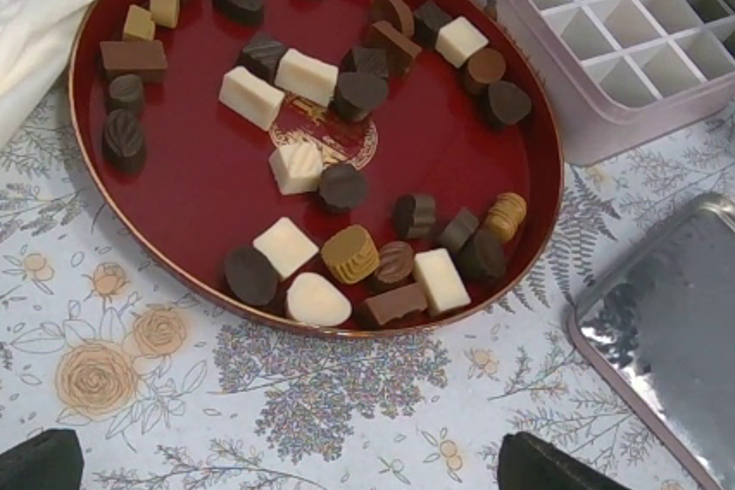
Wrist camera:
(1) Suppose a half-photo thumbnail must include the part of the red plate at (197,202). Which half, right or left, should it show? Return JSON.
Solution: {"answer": "left"}
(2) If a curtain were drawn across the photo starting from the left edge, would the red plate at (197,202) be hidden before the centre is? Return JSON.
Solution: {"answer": "yes"}
